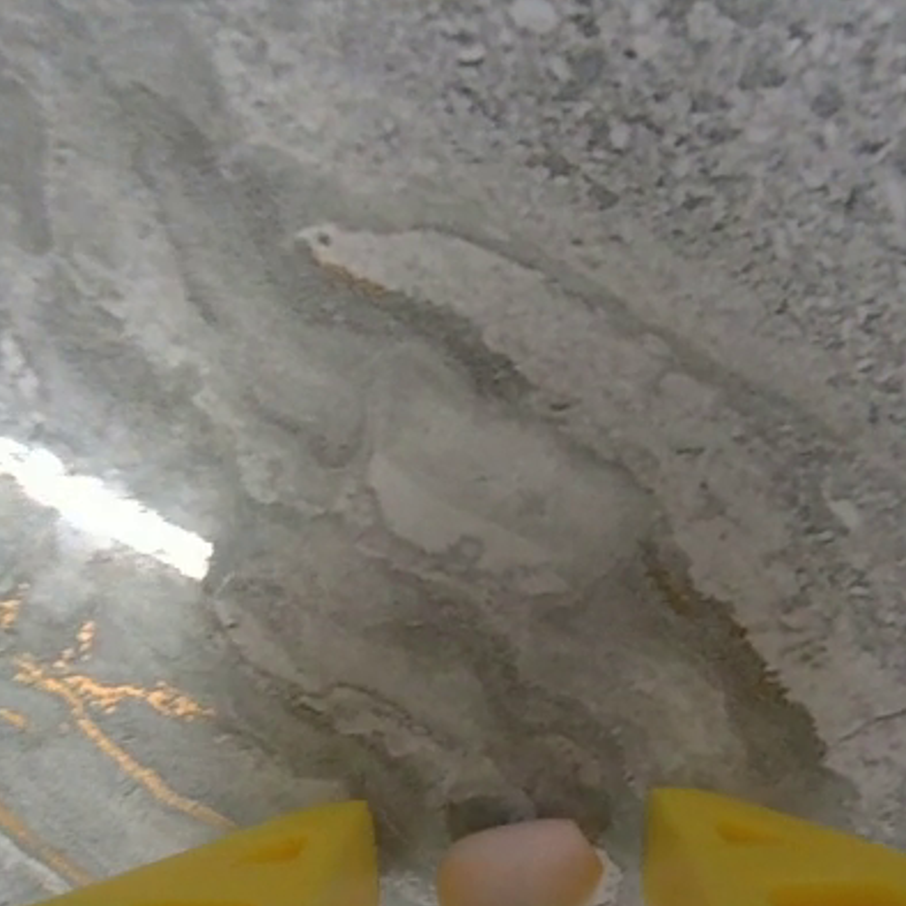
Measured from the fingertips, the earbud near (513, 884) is 0.8 centimeters away.
